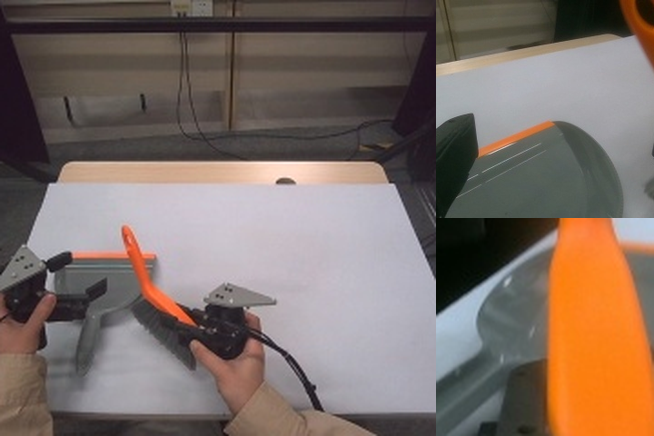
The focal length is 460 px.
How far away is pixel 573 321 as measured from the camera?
9.1 centimetres

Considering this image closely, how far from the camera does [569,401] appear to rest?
8.3cm

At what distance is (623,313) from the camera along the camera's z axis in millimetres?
93

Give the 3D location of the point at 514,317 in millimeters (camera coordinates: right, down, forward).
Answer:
(-18, -5, 275)

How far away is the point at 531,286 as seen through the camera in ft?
1.050

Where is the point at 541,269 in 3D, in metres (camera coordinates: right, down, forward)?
(-0.002, -0.042, 0.342)

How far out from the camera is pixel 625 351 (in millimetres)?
89

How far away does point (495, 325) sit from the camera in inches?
10.31

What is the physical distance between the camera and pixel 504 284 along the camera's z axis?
0.315m

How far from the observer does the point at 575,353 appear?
8.8 centimetres

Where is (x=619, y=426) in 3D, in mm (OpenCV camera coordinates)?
(13, 18, 79)

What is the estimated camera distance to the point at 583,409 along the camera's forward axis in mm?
81
